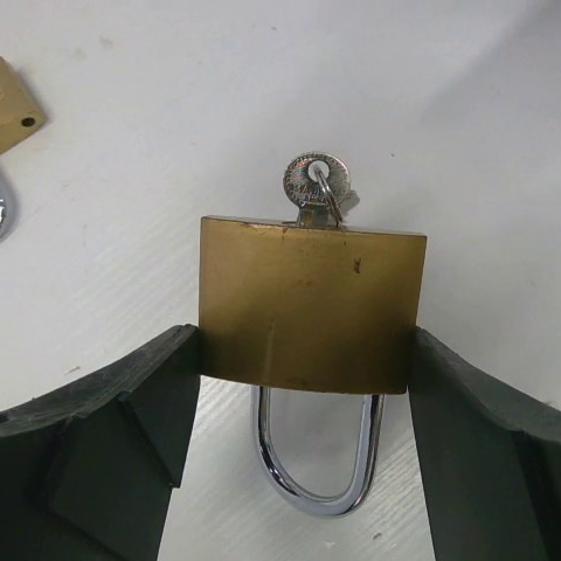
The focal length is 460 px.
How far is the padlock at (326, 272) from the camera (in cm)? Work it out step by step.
Real size ≈ 6.6 cm
Edges: (199, 263), (421, 279)
Size in pixels = √((421 - 199)² + (279 - 263)²) = 223 px
Distance from the camera = focal length · real size / size in pixels = 460 · 6.6 / 223 = 13.6 cm
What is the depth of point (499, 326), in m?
0.224
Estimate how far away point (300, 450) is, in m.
0.219
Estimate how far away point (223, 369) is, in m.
0.139
